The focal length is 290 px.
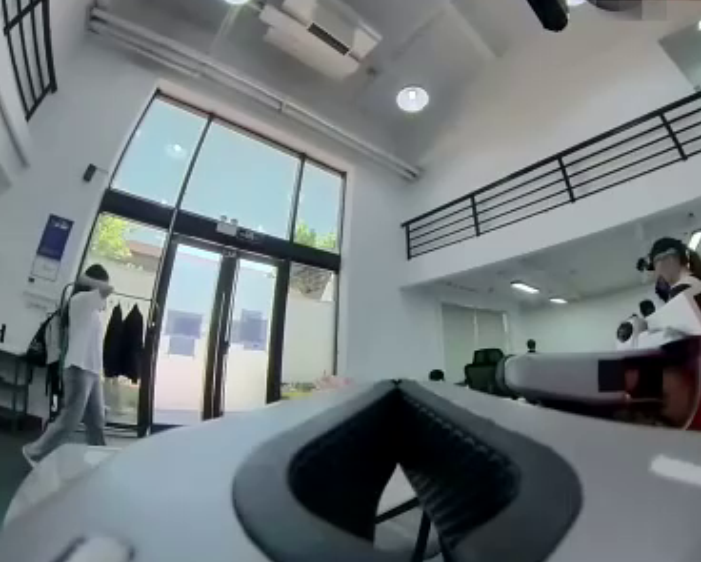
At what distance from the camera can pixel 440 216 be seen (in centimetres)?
486.1

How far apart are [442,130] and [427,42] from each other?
1727mm

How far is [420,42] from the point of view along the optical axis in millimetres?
3786

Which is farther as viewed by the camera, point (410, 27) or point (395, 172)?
point (395, 172)

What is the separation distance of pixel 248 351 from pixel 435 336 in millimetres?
3512

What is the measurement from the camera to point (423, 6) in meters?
3.178

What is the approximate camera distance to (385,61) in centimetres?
419.9

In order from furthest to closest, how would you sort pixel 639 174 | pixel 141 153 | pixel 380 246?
pixel 380 246, pixel 141 153, pixel 639 174

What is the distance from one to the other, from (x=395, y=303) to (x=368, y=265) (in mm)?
858

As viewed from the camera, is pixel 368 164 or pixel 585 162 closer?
pixel 585 162

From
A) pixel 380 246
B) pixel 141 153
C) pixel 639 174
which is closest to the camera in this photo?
pixel 639 174

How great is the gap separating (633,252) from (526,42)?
14.111 feet

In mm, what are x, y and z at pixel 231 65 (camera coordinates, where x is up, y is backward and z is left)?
(3269, -3713, 1996)

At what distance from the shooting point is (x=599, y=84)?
8.598 ft

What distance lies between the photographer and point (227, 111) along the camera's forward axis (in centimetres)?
389.1

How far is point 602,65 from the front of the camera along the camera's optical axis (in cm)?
253.5

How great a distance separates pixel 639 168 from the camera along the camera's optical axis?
92.22 inches

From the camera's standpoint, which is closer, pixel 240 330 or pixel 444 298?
pixel 240 330

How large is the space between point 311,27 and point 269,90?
1285mm

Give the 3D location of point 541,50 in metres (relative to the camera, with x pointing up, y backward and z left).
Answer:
(3.950, -3.304, -3.178)

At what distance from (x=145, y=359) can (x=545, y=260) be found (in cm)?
575.8

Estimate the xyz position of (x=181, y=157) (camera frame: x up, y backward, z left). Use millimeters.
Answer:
(1646, -3614, 2408)

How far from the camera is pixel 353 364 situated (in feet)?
14.392
